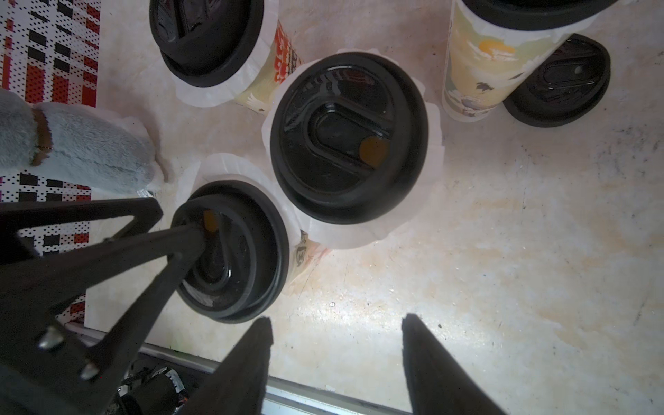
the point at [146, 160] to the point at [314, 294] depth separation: 7.5 cm.
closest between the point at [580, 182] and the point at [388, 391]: The point at [580, 182].
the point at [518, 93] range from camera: 24.6 cm.
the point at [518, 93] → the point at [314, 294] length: 32.6 cm.
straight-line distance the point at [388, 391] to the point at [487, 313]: 14.9 cm.
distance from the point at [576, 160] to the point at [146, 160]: 59.6 cm.
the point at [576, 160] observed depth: 24.1 cm.
